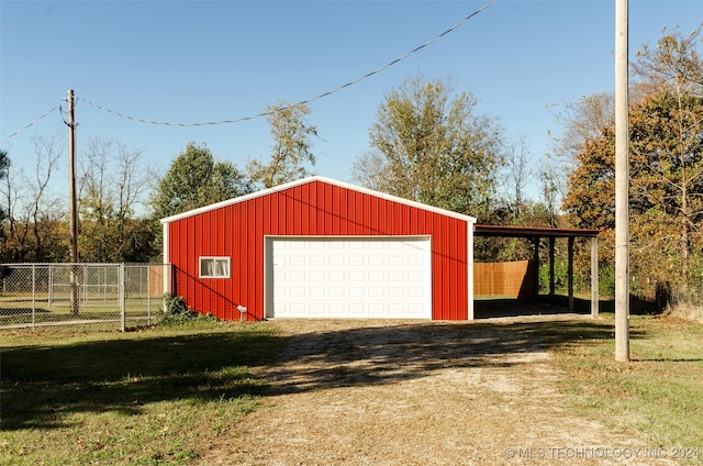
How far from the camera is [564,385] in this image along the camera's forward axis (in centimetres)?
817

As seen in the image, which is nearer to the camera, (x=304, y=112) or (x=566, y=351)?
(x=566, y=351)

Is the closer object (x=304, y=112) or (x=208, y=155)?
(x=304, y=112)

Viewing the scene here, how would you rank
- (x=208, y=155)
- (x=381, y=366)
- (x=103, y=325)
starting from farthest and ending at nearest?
(x=208, y=155) → (x=103, y=325) → (x=381, y=366)

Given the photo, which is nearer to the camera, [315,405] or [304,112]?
[315,405]

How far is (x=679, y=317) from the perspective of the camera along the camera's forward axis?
18172 millimetres

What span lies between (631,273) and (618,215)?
48.9 feet

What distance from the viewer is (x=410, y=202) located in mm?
17938

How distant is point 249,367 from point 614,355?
686cm

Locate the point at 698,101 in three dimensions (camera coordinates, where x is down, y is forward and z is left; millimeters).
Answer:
(-5163, 21844, -13631)

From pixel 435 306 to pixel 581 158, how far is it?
1491cm

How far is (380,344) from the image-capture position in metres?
12.4

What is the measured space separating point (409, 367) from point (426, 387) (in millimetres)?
1584

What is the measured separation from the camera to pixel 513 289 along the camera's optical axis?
1139 inches

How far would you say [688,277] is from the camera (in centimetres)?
1852

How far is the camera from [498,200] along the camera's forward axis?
41.2 m

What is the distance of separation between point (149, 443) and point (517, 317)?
15.0 metres

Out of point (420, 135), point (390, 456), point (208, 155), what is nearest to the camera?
point (390, 456)

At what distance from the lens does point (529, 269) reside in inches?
1027

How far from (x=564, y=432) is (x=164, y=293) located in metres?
14.3

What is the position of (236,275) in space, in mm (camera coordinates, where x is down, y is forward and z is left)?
(1362, 17891, 3698)

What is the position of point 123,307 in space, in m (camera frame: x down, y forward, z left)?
(2.04, 15.27, 6.27)

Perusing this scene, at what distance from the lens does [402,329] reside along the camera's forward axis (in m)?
15.3
